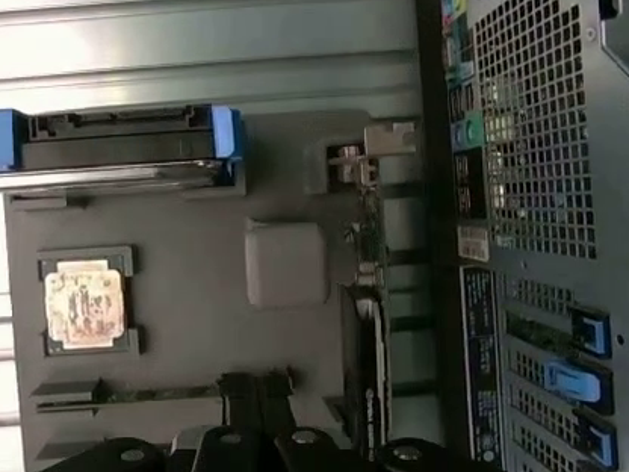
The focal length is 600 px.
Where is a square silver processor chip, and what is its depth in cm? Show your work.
Pixel: (83, 291)
Edge pixels: (82, 260), (87, 347)
Size in the image = sqrt((87 - 82)^2 + (347 - 260)^2) = 87 px
True size ≈ 4.9 cm
Depth = focal length * true size / size in the image = 600 * 4.9 / 87 = 33.8 cm
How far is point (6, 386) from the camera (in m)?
0.355
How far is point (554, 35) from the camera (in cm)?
22.7
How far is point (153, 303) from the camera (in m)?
0.346
